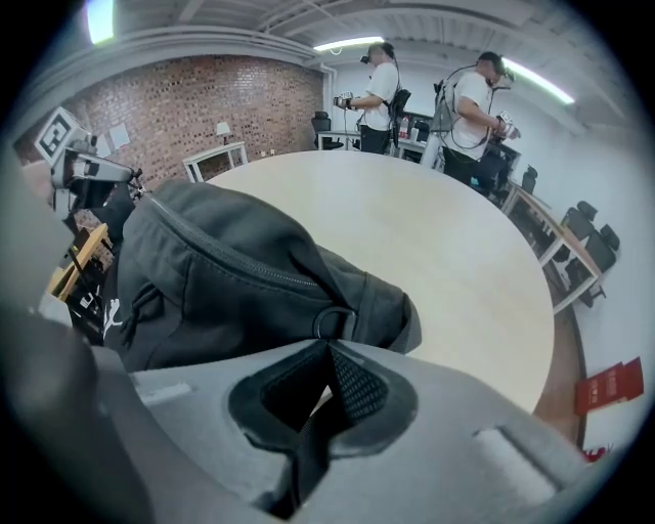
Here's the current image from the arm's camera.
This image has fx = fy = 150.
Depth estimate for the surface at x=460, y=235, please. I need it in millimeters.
222 mm
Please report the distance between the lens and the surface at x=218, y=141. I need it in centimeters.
177.4 cm
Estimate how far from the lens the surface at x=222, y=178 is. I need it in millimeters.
439 mm
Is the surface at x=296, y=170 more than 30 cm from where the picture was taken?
Yes
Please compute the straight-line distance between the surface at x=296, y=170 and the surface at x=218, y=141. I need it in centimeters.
272.8 cm
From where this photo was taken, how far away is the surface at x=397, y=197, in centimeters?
30.8 cm
